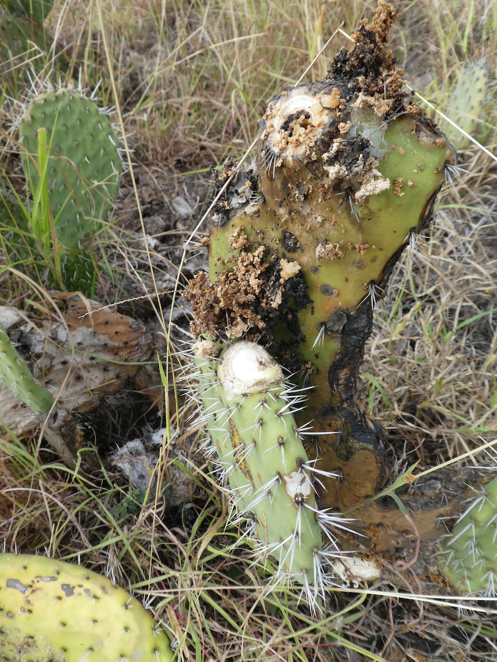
**Question:** What does the green succulent pad in background at (72, 161) measure across?
**Answer:** About 0.116 m.

**Question:** In this image, which is closer: the green succulent pad in background at (72, 161) or the shriveled cactus segment at (334, 203)?
**Answer:** The shriveled cactus segment.

**Question:** Quick one: depth of the cactus clump at (264, 456)?
**Answer:** About 0.391 m.

